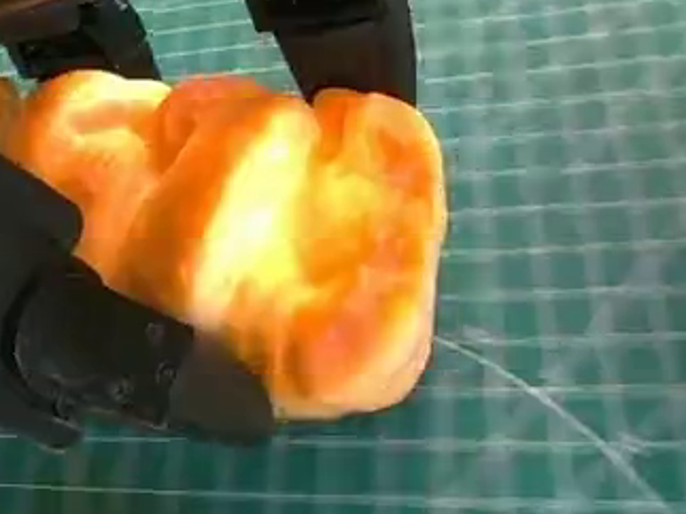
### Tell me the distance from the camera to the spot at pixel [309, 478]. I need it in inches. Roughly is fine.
6 inches

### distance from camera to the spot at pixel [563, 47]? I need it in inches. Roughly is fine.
7 inches

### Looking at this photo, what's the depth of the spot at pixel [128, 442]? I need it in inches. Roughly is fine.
6 inches

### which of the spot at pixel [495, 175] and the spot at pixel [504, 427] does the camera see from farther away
the spot at pixel [495, 175]

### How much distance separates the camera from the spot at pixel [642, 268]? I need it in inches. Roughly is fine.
6 inches

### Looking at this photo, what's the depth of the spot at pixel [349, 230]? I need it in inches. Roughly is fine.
5 inches

